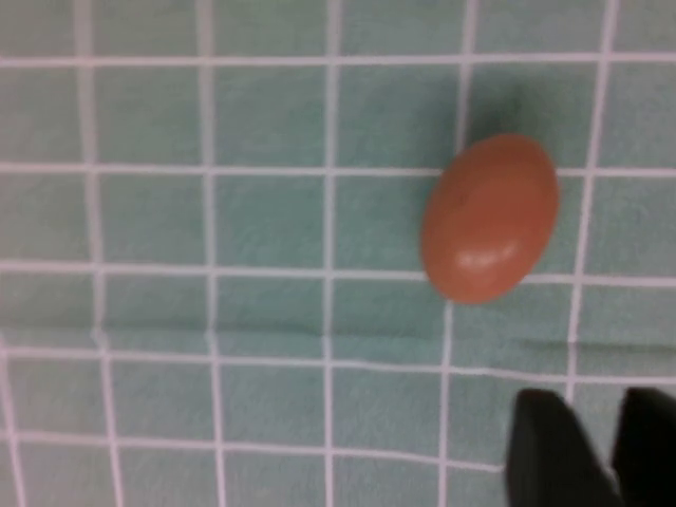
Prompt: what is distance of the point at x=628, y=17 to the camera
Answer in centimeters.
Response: Somewhere near 22.4 centimeters.

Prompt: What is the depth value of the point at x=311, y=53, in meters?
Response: Roughly 0.241 meters.

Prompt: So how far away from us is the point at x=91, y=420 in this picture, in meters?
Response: Its depth is about 0.296 meters.

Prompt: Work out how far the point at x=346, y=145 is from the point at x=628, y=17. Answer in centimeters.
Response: Looks like 10.9 centimeters.

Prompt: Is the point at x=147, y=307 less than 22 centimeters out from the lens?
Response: no

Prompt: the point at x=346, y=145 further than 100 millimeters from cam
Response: yes

